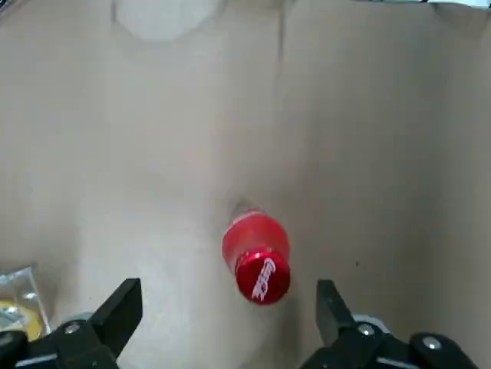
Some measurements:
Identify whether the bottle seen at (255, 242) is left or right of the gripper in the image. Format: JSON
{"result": "right"}
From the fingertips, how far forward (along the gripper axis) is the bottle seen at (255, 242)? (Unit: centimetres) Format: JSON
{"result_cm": 1.0}
